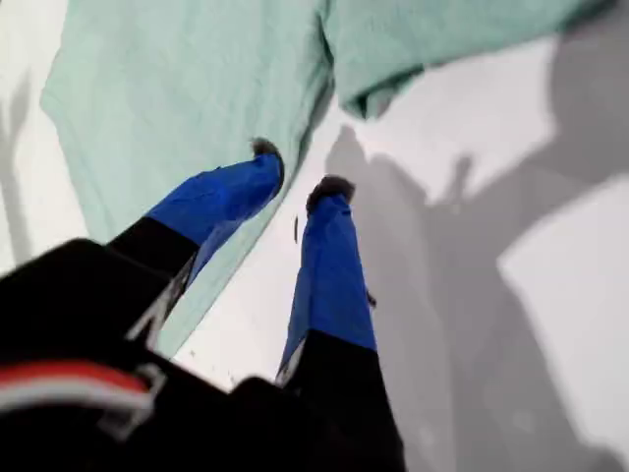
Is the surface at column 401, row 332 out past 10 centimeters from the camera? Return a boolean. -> True
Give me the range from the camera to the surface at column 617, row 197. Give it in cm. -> 14.4
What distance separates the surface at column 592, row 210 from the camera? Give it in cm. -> 14.9
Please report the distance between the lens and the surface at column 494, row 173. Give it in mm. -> 168
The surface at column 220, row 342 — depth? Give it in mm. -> 284
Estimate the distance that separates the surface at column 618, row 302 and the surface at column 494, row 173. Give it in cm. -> 5.5
